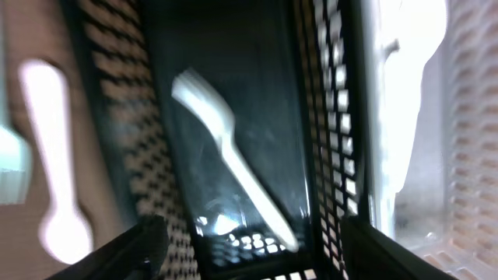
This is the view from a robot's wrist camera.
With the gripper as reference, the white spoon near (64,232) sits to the left.
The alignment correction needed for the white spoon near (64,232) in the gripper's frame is 14.6 centimeters to the left and 8.0 centimeters down.
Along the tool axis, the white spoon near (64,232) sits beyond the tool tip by 7.4 centimeters.
